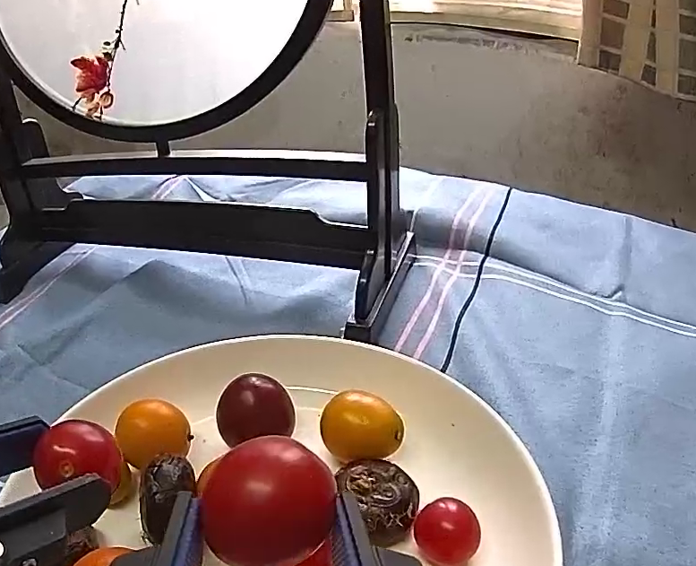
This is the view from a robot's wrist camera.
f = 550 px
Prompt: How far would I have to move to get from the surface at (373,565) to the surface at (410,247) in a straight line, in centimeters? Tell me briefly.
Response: That's roughly 38.4 cm.

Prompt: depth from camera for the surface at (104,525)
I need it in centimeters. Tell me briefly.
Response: Depth: 23.3 cm.

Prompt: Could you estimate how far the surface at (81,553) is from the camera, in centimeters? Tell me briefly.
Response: That's 19.7 cm.

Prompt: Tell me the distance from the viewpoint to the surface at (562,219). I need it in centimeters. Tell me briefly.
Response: Maybe 51.5 cm.

